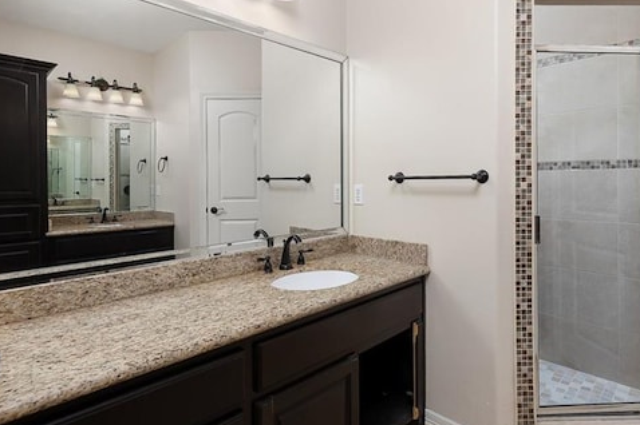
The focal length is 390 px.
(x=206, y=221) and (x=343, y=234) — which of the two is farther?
(x=343, y=234)

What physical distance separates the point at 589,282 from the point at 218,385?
7.31ft

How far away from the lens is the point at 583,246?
2349 millimetres

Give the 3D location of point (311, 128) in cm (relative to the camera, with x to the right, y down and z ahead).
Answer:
(-4, -49, 225)

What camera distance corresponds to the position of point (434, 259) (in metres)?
1.98

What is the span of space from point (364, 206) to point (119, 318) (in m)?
1.36

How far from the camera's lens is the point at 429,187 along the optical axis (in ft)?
6.43

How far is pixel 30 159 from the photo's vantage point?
1329 mm

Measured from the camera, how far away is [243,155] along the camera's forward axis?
1952 millimetres

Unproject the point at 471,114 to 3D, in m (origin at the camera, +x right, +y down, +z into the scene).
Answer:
(0.72, -0.46, 1.77)

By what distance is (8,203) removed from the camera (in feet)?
4.24

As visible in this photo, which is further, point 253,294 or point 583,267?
point 583,267

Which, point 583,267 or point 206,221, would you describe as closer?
point 206,221

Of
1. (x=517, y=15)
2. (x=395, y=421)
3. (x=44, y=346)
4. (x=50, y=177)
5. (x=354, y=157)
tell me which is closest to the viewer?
(x=44, y=346)

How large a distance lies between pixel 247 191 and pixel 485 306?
1.25 meters

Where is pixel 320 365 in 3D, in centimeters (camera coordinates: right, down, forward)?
(1, 56, 150)

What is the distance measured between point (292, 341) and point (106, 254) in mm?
744

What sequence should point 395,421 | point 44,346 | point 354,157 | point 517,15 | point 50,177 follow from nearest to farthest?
point 44,346 < point 50,177 < point 517,15 < point 395,421 < point 354,157

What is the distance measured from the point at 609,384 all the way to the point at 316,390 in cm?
175

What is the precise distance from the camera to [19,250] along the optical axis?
1.33 metres

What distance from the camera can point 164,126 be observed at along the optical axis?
1630mm

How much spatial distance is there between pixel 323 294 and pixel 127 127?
99cm

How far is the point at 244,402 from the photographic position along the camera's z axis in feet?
4.17
